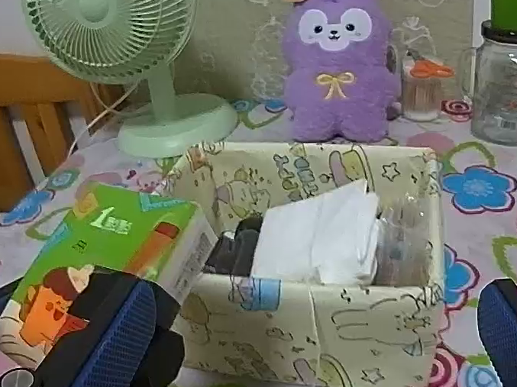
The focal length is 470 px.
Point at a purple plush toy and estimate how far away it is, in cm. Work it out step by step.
Pixel: (339, 63)
Edge pixels: (286, 61), (388, 57)
Size in pixels = √((388 - 286)² + (61 - 57)²) = 102 px
Actual size ≈ 12.7 cm
Depth = focal length × actual size / size in pixels = 470 × 12.7 / 102 = 58.5 cm
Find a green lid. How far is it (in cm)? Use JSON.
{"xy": [512, 8], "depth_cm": 47.2}
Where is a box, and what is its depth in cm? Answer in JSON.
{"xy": [320, 323], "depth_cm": 24.0}
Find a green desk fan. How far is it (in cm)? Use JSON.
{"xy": [114, 17], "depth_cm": 45.0}
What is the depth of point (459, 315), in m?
0.32
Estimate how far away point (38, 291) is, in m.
0.12
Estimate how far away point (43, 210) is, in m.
0.49
